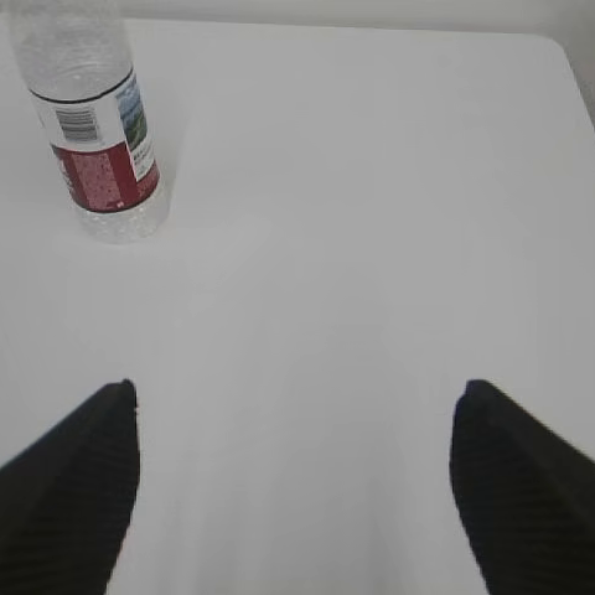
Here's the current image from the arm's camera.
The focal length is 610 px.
Seen from the camera, the bottle located at x=94, y=124 lies at a depth of 36.0 centimeters.
For a straight-on approach to the bottle located at x=94, y=124, shift the end effector 11.1 centimeters left and 0.5 centimeters up.
